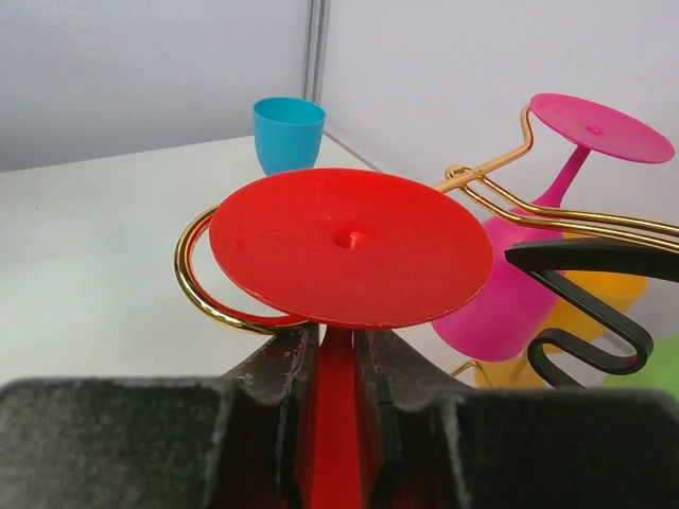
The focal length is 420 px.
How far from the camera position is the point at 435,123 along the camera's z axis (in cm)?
64.7

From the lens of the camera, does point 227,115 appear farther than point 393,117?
Yes

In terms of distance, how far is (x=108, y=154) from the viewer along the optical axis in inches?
28.38

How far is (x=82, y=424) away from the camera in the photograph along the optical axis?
32 mm

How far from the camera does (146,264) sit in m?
0.49

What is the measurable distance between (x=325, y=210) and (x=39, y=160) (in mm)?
744

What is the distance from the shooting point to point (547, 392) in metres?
0.03

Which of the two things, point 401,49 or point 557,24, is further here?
point 401,49

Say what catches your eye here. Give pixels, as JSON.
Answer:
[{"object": "pink glass", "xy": [509, 308]}, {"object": "rack", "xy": [530, 207]}, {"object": "red glass", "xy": [350, 255]}]

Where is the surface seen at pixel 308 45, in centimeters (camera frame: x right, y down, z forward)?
(-6.9, -41.4, 81.5)

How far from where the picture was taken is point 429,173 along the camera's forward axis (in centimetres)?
69.0

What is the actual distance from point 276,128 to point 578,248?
1.203 ft

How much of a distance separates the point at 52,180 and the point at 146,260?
0.24 meters

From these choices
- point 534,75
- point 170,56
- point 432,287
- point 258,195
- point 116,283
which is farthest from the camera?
point 170,56

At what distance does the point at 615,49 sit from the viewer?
427 mm

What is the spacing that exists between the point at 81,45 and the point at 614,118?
70.2cm

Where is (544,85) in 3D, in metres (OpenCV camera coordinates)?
(0.244, -0.204, 0.496)

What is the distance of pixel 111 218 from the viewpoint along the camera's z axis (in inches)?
21.34
